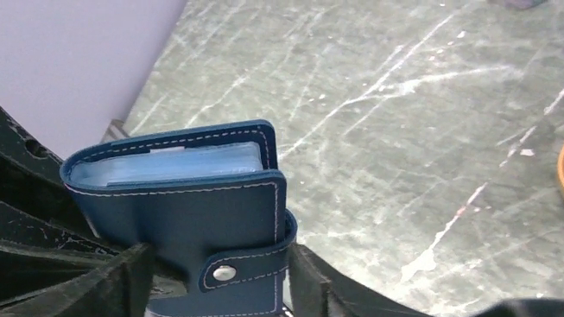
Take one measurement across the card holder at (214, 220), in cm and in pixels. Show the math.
Physical size ≈ 6.9 cm
Edges: (106, 239), (289, 212)
Size in pixels = sqrt((289 - 106)^2 + (239 - 212)^2) = 185 px
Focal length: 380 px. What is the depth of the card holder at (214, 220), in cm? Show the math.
Distance = focal length * physical size / size in pixels = 380 * 6.9 / 185 = 14.2 cm
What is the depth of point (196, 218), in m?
0.128
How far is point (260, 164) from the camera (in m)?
0.120
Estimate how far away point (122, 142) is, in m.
0.129
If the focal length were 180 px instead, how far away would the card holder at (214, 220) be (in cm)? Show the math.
Distance = focal length * physical size / size in pixels = 180 * 6.9 / 185 = 6.7 cm
